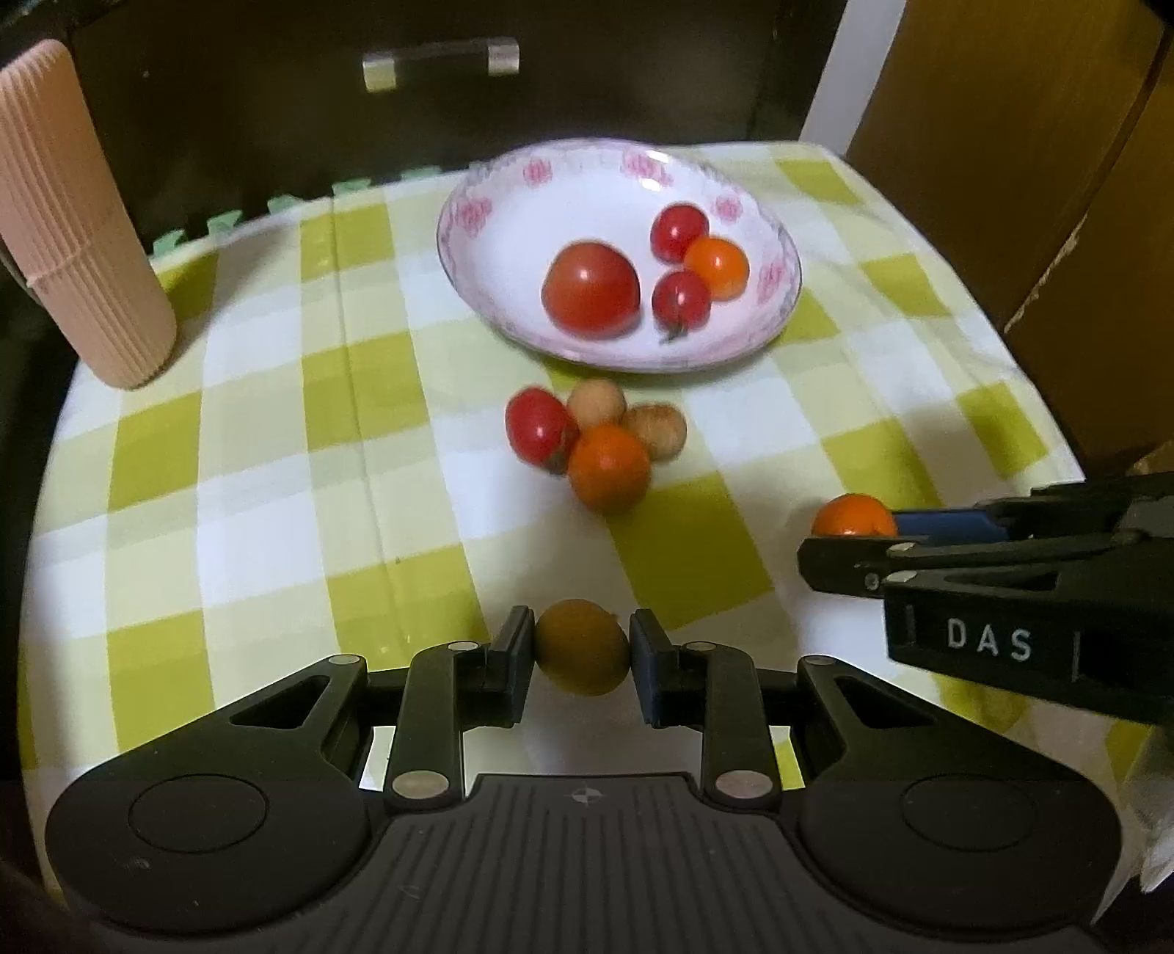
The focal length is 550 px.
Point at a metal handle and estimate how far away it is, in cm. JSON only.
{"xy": [439, 62], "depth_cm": 23.4}
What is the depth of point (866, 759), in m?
0.060
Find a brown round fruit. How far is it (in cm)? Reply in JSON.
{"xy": [580, 646], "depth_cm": 13.8}
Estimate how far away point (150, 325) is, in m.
0.202
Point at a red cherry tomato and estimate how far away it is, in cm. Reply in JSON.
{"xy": [537, 428], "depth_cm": 21.1}
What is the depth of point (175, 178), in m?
0.238
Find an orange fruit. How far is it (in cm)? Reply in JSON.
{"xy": [608, 466], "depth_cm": 20.0}
